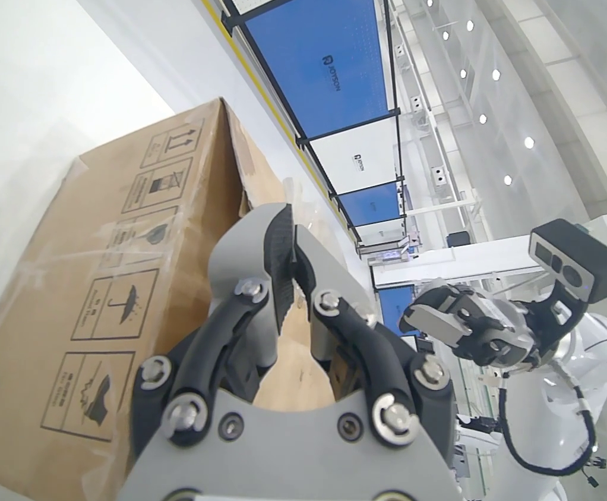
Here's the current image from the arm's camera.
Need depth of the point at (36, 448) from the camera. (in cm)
11.6 centimeters
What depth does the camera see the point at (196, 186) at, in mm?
157 millimeters
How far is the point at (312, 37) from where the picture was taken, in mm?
2043 millimeters
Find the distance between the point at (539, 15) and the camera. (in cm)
607.5 centimeters
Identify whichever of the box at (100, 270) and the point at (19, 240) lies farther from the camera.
the point at (19, 240)
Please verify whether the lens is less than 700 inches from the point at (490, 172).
yes
